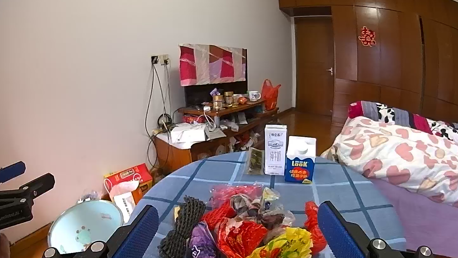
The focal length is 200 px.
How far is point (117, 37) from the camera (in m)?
1.102
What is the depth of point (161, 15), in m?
1.339
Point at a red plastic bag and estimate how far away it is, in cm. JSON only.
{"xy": [311, 208], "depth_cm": 30.3}
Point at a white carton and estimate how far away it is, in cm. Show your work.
Position in the image: (276, 134)
Edge pixels: (265, 150), (286, 150)
Size in the image = 286 - 265 = 21 px
Actual size ≈ 5.3 cm
Distance = focal length * actual size / size in the image = 200 * 5.3 / 21 = 50.5 cm
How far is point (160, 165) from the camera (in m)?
1.642
